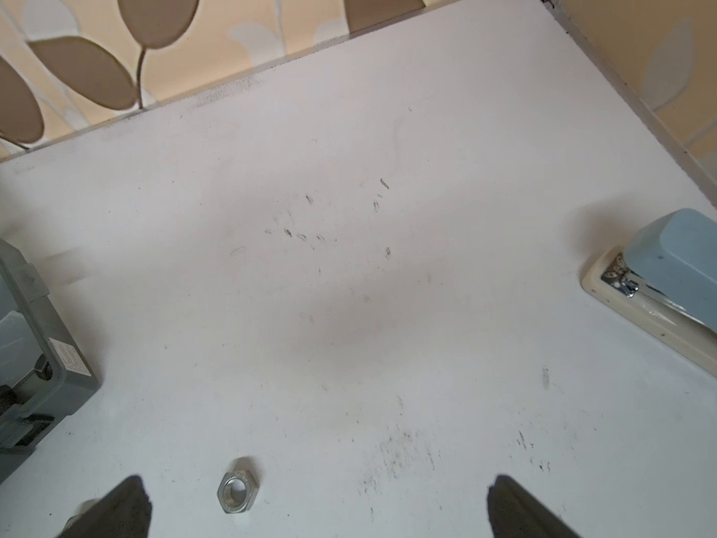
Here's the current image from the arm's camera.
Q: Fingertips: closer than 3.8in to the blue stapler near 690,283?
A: nope
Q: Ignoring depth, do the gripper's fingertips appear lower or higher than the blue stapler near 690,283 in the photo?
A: The gripper's fingertips are lower in the photo.
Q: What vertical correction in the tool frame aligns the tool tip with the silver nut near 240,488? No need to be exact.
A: Shift 5in down.
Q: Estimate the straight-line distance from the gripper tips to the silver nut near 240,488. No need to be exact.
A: I'd put it at 7in.
